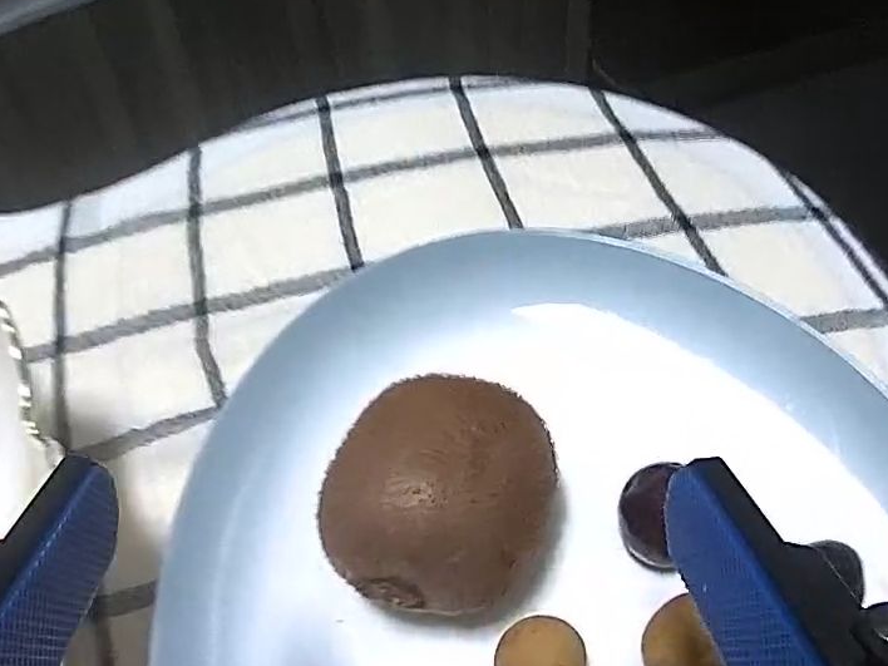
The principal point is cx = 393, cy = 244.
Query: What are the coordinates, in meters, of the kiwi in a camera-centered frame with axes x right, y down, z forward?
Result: 0.011, 0.054, 0.171
